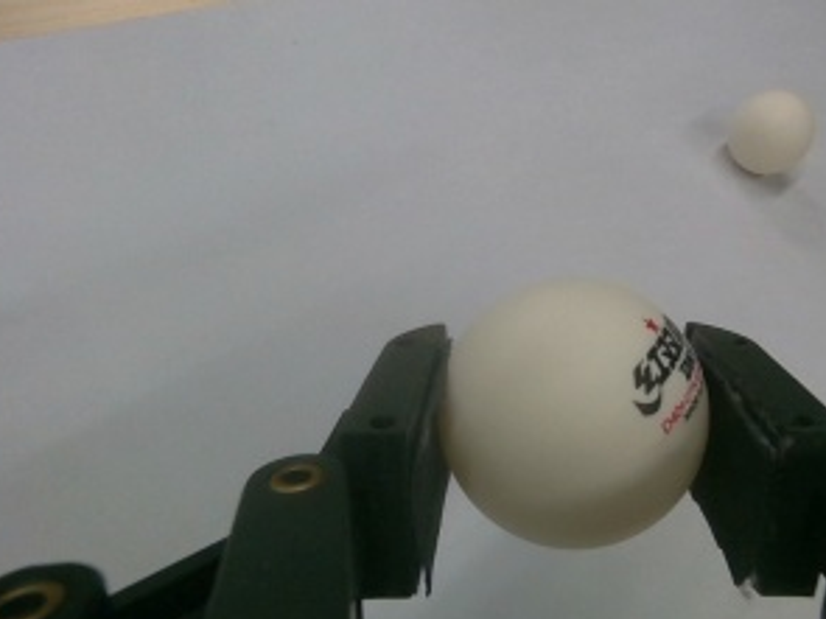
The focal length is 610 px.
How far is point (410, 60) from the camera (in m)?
0.292
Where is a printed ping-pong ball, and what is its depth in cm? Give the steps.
Location: (771, 130)
Edges: (732, 133), (813, 133)
Apparent span = 813 - 732 = 81 px
Physical span ≈ 3.6 cm
Depth = focal length × physical span / apparent span = 610 × 3.6 / 81 = 27.1 cm
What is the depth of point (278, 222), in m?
0.221
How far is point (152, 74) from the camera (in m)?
0.247
